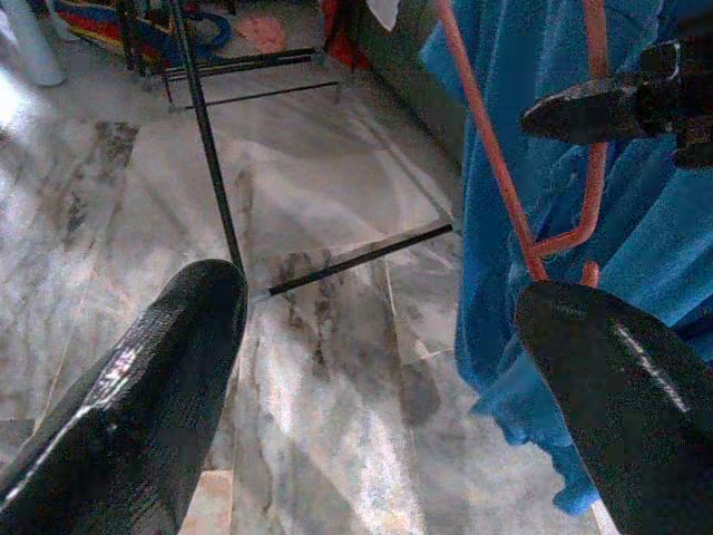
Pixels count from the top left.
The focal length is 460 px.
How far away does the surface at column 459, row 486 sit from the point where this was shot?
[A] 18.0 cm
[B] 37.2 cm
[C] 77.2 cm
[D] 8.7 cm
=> C
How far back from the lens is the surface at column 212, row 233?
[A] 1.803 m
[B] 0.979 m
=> B
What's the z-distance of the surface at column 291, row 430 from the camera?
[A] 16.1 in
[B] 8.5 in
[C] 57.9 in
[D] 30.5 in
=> D
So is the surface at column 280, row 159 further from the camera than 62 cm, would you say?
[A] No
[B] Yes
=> B
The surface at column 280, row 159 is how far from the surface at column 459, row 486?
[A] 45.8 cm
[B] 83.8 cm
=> B
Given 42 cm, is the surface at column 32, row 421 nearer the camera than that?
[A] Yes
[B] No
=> B
